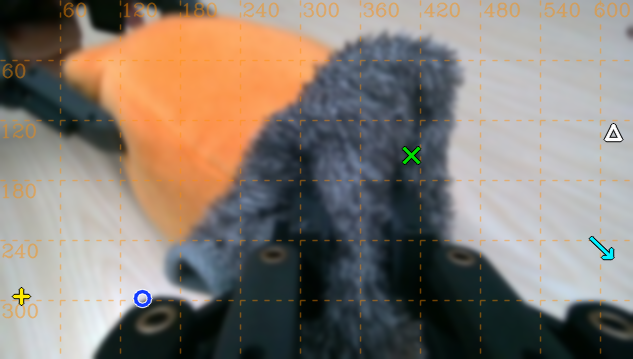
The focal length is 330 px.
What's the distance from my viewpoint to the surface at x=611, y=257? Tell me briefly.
Looks like 17 cm.
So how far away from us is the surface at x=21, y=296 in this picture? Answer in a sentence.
It's 18 cm away.
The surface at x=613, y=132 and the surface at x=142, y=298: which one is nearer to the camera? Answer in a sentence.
The nearer one is the surface at x=142, y=298.
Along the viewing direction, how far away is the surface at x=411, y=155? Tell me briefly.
Maybe 9 cm.
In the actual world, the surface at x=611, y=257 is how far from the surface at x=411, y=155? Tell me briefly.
15 cm or so.
